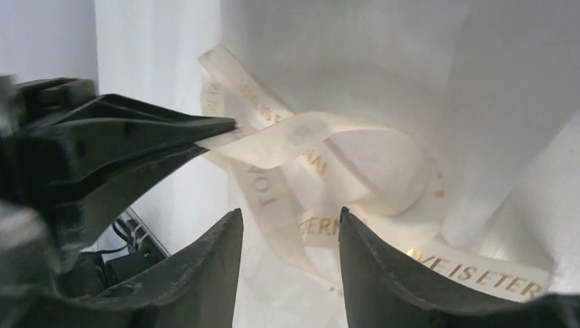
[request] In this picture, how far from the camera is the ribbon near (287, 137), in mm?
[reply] 206 mm or so.
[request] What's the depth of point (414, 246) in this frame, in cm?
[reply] 18.7 cm.
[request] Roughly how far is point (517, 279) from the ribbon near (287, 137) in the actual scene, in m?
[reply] roughly 0.134 m
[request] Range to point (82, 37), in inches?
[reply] Approximately 25.5 in.
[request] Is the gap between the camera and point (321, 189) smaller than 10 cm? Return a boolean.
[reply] False
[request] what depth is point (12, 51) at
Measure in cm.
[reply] Approximately 59.4 cm.
